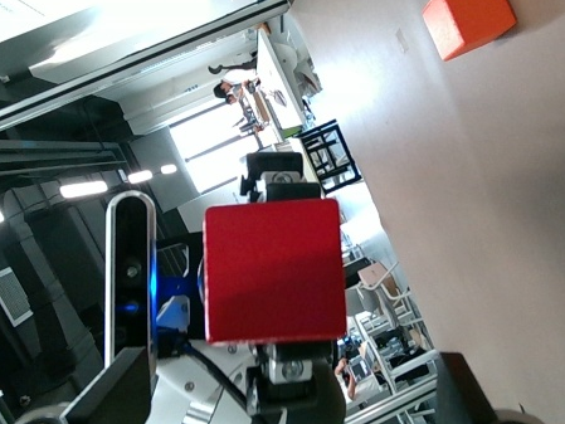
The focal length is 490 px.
estimated depth of the spot at (408,201): 95 centimetres.
greater camera distance (the spot at (384,42), the spot at (358,39)): The spot at (358,39).
the spot at (563,102) depth: 35 centimetres.
camera depth of the spot at (535,344): 62 centimetres.
distance camera to the spot at (282,366): 28 centimetres.
range to the spot at (415,261): 113 centimetres.
